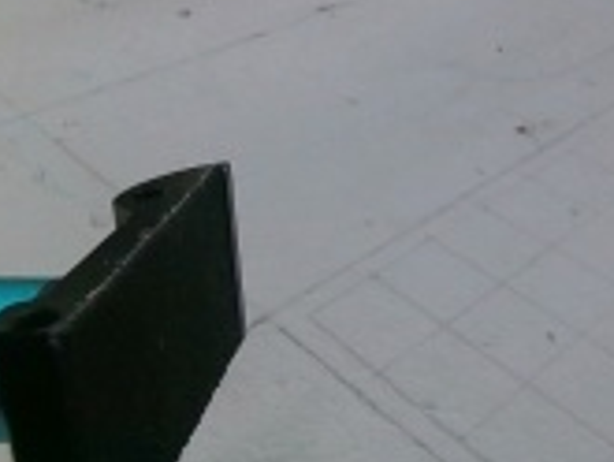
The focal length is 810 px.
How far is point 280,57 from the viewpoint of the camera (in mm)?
292

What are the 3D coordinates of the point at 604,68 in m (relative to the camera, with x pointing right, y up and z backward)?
(0.106, 0.058, -0.273)

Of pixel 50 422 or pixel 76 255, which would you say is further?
pixel 76 255

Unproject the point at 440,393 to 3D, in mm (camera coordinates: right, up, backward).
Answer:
(27, -32, -162)

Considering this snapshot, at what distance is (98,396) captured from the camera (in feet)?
0.246

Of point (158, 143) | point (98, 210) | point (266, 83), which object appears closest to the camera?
point (98, 210)

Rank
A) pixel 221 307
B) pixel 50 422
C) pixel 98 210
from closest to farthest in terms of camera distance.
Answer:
pixel 50 422 → pixel 221 307 → pixel 98 210

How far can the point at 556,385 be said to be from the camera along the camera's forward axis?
160 mm

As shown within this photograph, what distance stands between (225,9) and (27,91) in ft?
0.286

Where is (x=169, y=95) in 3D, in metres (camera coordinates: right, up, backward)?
(-0.043, 0.045, -0.274)

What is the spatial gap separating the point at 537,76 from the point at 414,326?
13.1cm

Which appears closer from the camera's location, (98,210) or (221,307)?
(221,307)

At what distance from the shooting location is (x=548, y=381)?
0.162m

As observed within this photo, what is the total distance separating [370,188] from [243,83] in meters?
0.075

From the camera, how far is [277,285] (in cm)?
19.3

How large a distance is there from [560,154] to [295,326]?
0.101 meters

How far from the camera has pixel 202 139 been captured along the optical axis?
0.249m

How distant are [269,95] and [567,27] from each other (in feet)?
0.402

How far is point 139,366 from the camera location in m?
0.083

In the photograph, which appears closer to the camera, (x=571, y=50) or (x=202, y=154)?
(x=202, y=154)

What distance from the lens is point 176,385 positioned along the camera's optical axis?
9.1 cm

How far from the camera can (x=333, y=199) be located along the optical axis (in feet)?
0.720

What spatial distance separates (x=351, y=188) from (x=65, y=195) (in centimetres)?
7.5
